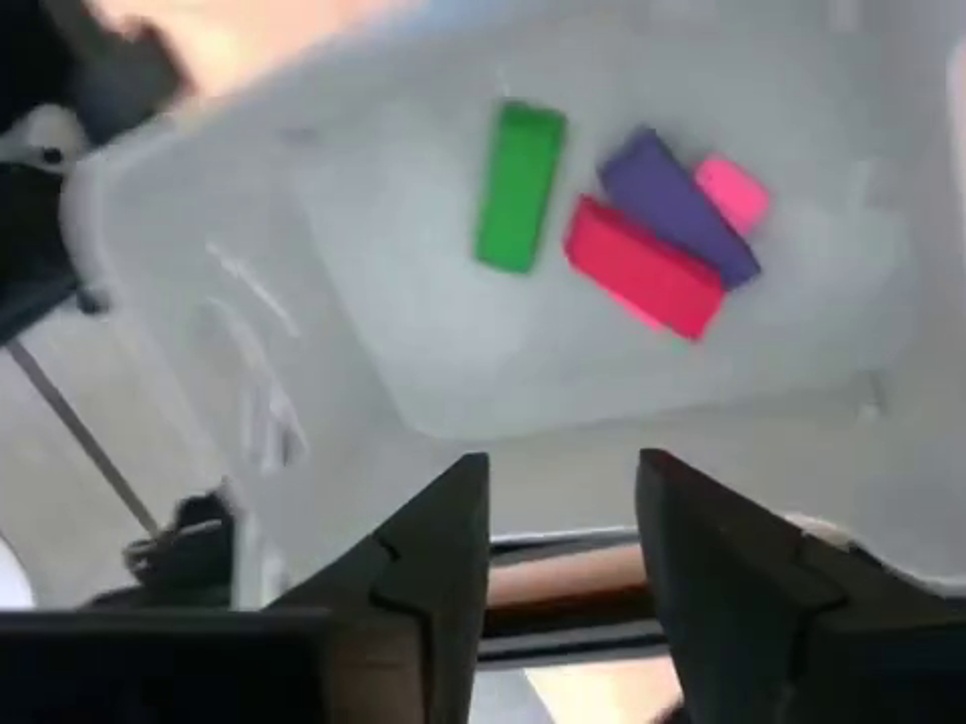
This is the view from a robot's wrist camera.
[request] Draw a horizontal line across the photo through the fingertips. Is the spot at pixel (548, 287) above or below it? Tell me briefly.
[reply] In the photo, the spot at pixel (548, 287) is above the fingertips.
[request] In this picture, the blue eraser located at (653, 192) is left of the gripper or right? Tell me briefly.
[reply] Pretty sure it's right.
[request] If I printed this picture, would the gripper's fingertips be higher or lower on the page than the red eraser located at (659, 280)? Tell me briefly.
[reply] The gripper's fingertips are lower in the picture.
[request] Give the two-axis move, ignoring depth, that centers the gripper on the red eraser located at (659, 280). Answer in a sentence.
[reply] Move 0.034 m to the right and 0.014 m up to align with the red eraser located at (659, 280).
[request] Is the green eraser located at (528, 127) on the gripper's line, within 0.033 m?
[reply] Nope
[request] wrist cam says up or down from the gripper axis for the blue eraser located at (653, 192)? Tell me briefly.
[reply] Looks like up.
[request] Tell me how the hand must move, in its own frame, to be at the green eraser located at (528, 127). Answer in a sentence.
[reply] You'd move 0.002 m to the left, 0.054 m up and 0.101 m forward.
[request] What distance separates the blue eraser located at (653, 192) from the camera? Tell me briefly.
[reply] That's 0.177 m.
